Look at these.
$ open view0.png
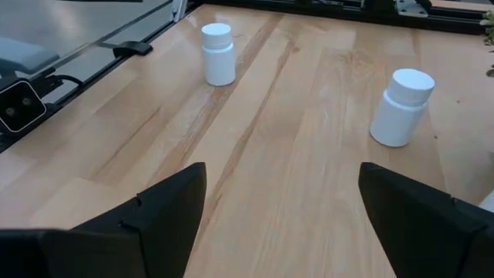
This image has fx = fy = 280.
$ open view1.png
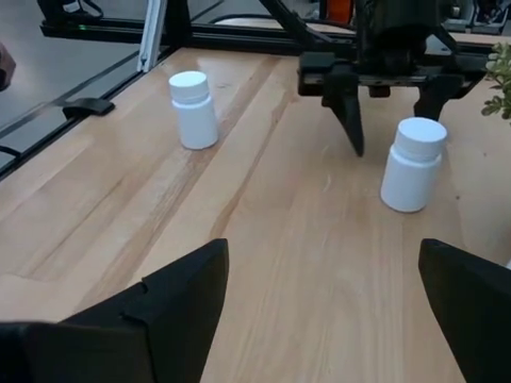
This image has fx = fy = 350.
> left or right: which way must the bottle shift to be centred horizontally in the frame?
Left
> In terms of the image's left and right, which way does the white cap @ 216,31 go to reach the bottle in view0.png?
Right
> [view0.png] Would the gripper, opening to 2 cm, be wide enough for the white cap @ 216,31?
No
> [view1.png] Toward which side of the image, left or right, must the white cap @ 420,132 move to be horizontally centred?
Left
